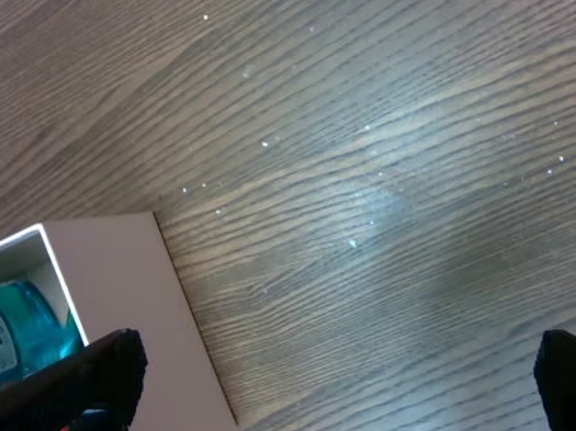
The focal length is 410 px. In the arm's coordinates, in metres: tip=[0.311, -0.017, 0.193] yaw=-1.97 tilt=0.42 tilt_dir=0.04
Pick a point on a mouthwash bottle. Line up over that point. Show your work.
Mouthwash bottle: at (0, 337)
Going straight down, the gripper lands at: (390, 237)
Gap right in the picture ≈ -0.289 m
Gap up in the picture ≈ -0.079 m
Picture right, in the arm's axes = (cos(yaw), sin(yaw)) = (cos(-1.97), sin(-1.97)) = (-0.389, -0.921)
Picture up, in the arm's axes = (-sin(yaw), cos(yaw)) = (0.921, -0.389)
Move = gap right × picture right + gap up × picture up = -0.289 × (-0.389, -0.921) + (-0.079) × (0.921, -0.389) = (0.040, 0.297) m
Goal = tip + move = (0.311, -0.017) + (0.040, 0.297) = (0.351, 0.280) m
Length of the move = √(0.040² + 0.297²) = 0.300 m
Lined up to begin with (within 0.02 m)? 0.300 ≥ 0.02, so no
